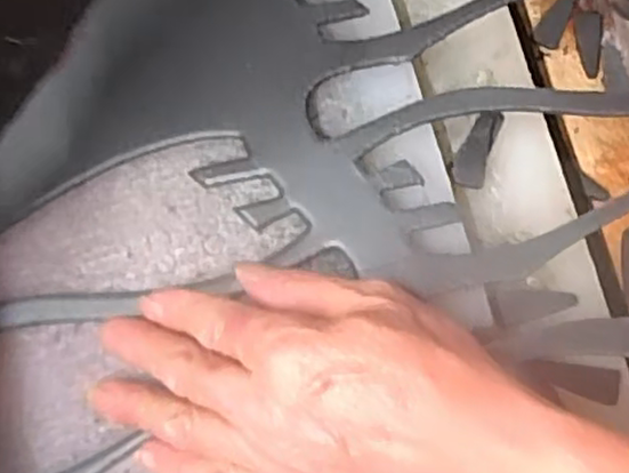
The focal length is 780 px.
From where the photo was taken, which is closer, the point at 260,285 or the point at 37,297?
the point at 260,285

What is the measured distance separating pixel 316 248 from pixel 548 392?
0.121m

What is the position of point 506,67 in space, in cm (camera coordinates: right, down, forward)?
(9.7, -8.6, 38.6)

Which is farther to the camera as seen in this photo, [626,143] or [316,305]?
[626,143]

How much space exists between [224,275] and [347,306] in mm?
72

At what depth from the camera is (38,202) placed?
0.381 m

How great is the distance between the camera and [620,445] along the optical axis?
0.871 feet

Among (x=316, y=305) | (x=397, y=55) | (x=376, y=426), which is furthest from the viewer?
(x=397, y=55)

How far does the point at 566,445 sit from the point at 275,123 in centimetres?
19.2

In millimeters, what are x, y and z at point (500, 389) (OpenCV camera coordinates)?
(67, 55, 280)

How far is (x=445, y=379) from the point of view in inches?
11.10

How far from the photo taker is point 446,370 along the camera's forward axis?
284 millimetres

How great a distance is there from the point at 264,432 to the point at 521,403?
0.094 metres

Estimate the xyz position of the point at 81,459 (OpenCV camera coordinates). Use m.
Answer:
(-0.094, 0.092, 0.352)

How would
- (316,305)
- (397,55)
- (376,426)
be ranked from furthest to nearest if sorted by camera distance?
(397,55), (316,305), (376,426)

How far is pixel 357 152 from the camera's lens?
1.169 feet

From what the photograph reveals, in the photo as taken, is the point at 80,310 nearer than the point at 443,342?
No

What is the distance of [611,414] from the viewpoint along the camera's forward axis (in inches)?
13.09

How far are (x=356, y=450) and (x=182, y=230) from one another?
0.138 metres

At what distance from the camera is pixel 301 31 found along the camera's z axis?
37.4cm

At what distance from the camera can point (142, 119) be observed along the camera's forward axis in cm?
37.6

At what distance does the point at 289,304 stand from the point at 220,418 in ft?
0.164

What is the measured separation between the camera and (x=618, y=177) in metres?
0.396
